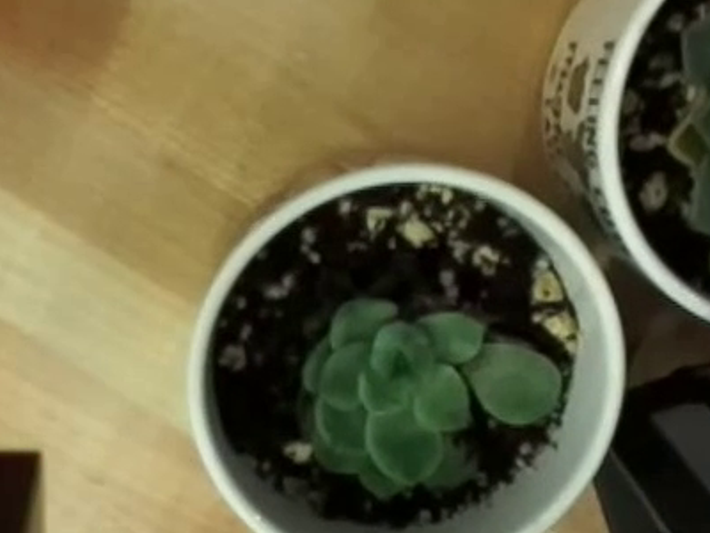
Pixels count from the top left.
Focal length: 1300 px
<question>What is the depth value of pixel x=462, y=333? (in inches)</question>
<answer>It's 10.0in away.</answer>
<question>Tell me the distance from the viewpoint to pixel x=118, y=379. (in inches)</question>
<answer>It's 11.6in away.</answer>
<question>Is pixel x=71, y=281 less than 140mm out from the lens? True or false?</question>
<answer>false</answer>
